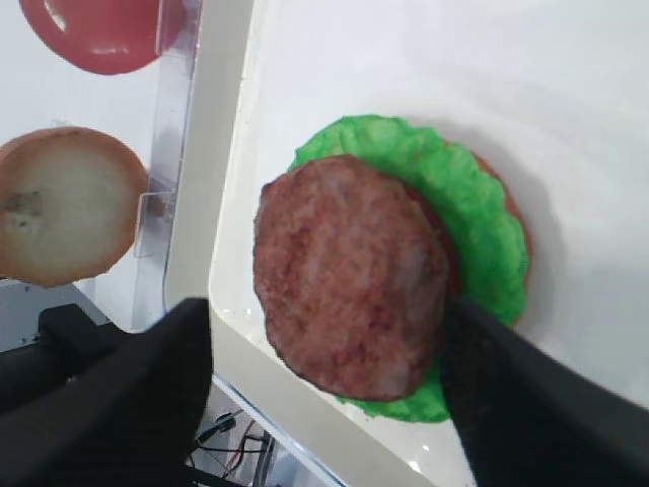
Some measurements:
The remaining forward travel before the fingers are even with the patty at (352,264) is 4 centimetres.
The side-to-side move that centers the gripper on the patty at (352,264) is 1 centimetre right.
